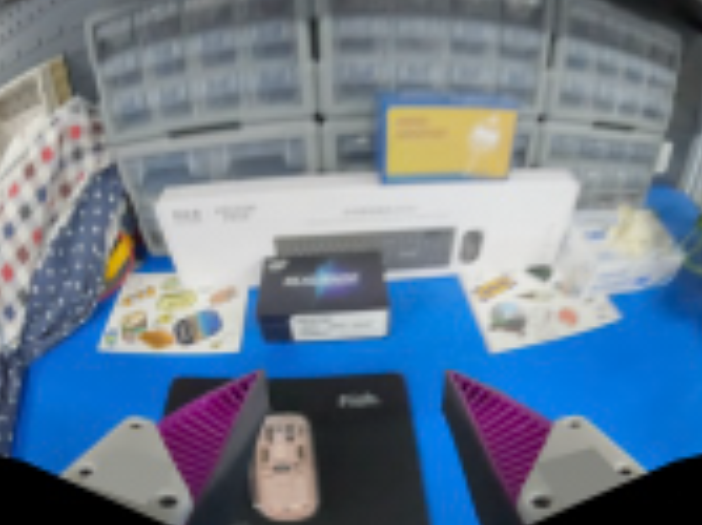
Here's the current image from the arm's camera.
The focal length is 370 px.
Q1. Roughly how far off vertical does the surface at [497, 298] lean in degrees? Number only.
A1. 89

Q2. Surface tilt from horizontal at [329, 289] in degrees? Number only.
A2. 4

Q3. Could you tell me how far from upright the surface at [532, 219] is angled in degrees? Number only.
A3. 1

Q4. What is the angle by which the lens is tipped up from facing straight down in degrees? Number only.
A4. 49

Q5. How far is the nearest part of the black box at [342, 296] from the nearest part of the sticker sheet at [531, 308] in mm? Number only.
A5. 112

